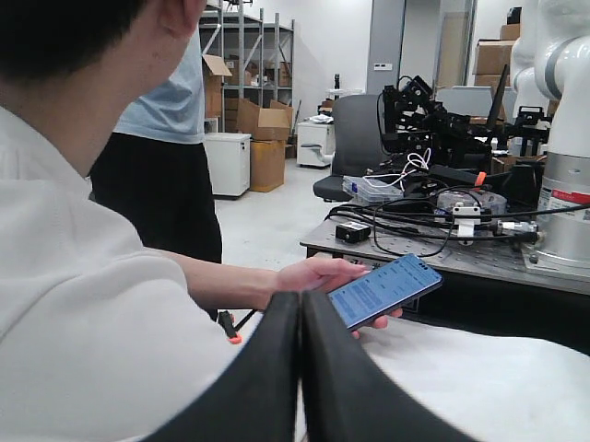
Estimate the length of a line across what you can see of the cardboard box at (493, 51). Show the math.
Actual size ≈ 21.3 cm
Opposite edges: (492, 73), (495, 40)
Size in the image = √((495 − 492)² + (73 − 40)²) = 33 px
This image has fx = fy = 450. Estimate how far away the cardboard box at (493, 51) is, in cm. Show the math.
Distance = focal length × actual size ÷ size in the image = 450 × 21.3 ÷ 33 = 290.5 cm
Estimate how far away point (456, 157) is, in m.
1.178
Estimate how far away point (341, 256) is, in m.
0.690
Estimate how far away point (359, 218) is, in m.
0.784
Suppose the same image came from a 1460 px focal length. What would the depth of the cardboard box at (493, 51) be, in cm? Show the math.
Distance = focal length × actual size ÷ size in the image = 1460 × 21.3 ÷ 33 = 942.4 cm
